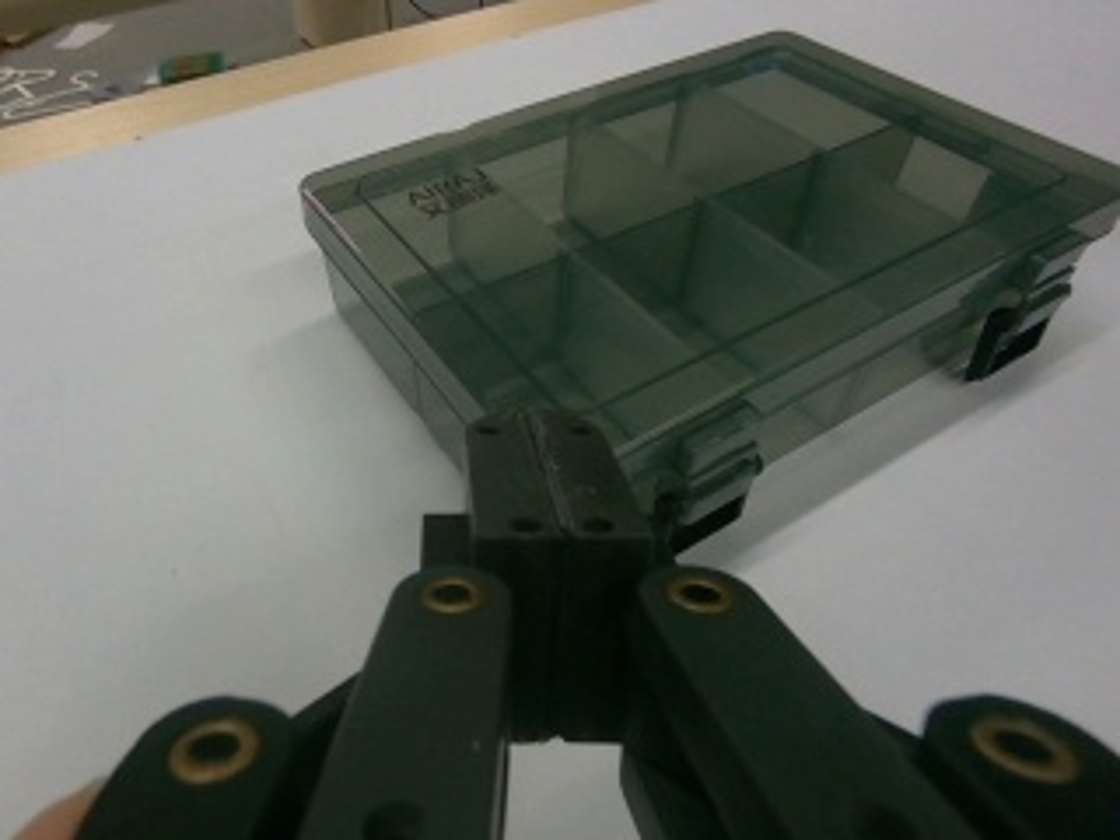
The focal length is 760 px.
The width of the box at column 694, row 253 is 8 inches.
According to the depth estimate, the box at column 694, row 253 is 9 inches from the camera.
